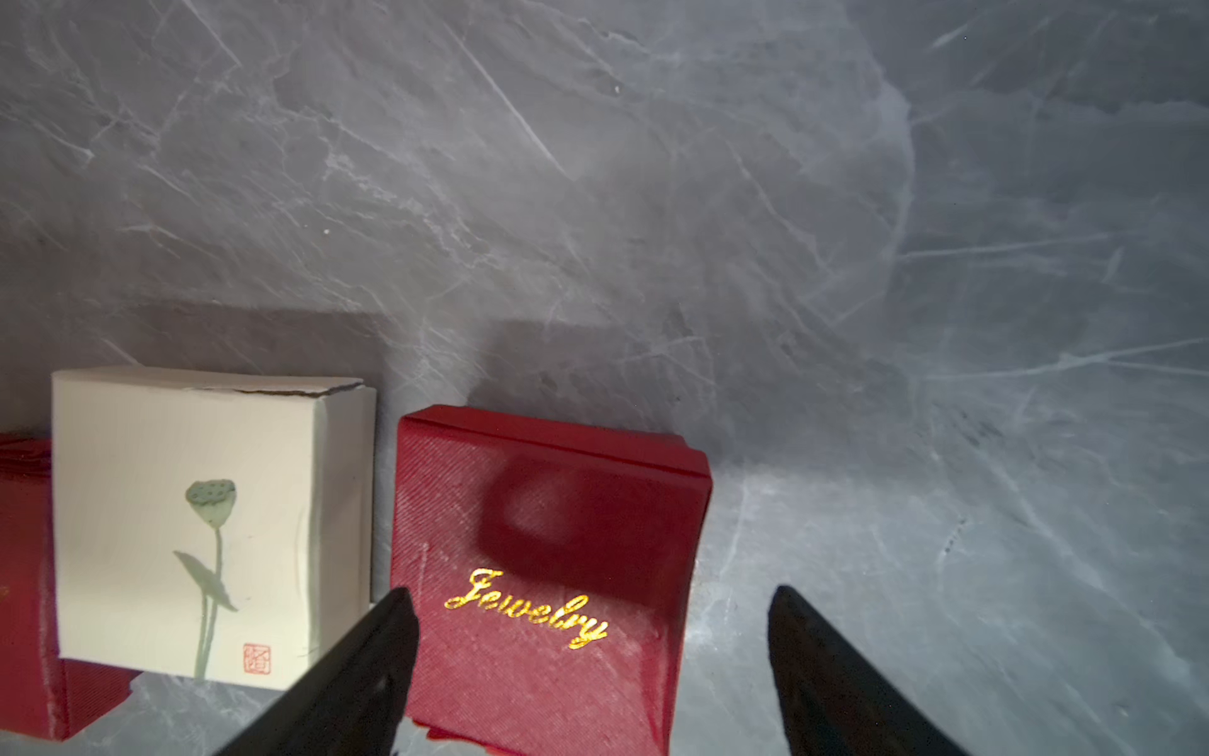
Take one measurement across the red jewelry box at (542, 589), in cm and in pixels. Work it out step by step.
True size ~ 8.2 cm
Edge pixels: (391, 568), (686, 610)
Size in the image = sqrt((686 - 391)**2 + (610 - 568)**2) = 298 px
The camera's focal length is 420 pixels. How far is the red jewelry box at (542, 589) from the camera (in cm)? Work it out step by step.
Depth = focal length * true size / size in the image = 420 * 8.2 / 298 = 11.6 cm
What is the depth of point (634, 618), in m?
0.112
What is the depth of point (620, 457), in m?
0.112
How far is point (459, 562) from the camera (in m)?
0.116
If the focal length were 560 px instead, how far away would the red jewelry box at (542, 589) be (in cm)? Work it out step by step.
Depth = focal length * true size / size in the image = 560 * 8.2 / 298 = 15.4 cm
